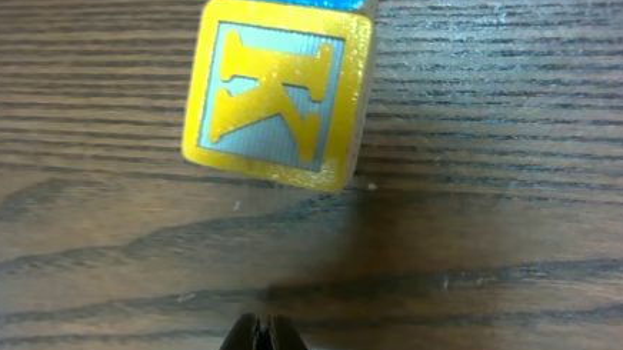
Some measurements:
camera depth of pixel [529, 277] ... 0.105 m
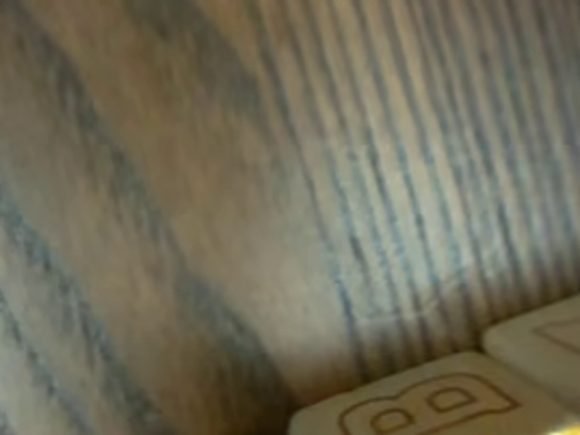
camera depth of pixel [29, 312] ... 0.094 m
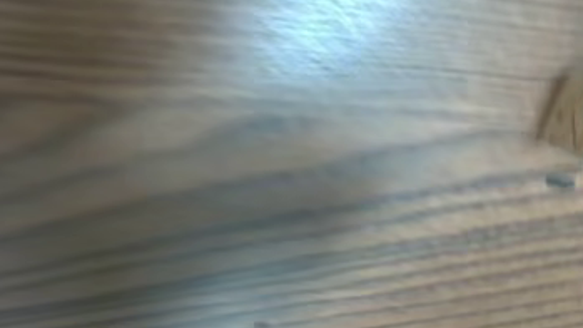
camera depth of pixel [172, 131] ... 0.182 m
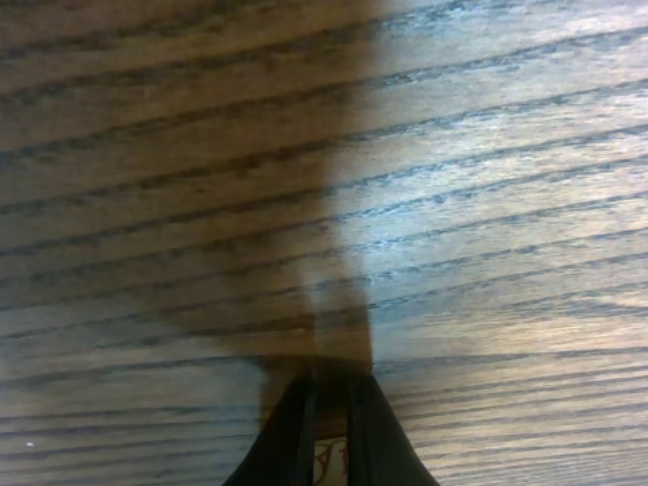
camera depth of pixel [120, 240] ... 0.072 m
